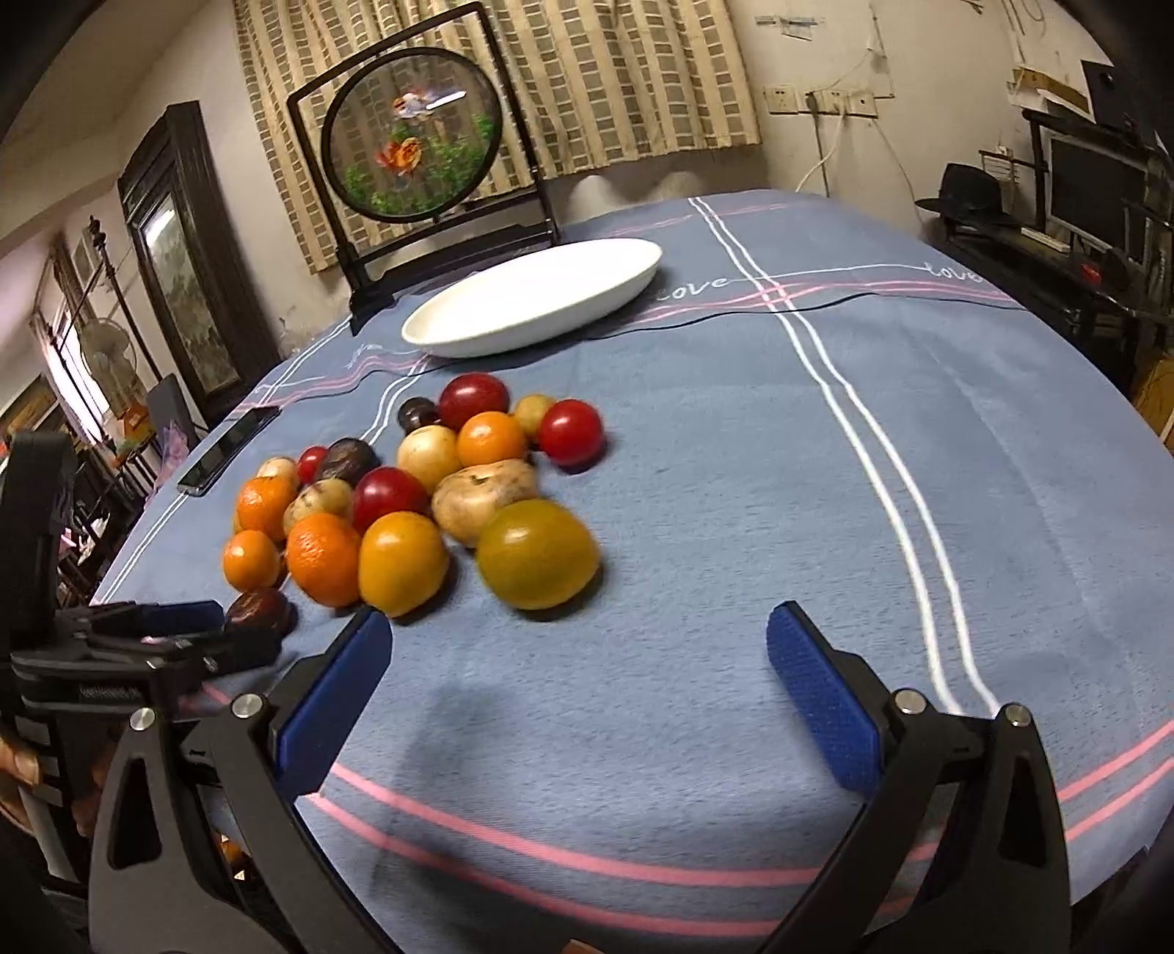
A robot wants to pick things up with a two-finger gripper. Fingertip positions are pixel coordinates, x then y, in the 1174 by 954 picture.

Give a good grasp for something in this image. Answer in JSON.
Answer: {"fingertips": [[528, 494], [609, 399]]}

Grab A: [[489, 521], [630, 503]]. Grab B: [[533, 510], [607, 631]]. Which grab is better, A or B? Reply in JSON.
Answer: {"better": "B", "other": "slips"}

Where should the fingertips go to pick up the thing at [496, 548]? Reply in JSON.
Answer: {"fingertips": [[478, 599], [617, 545]]}

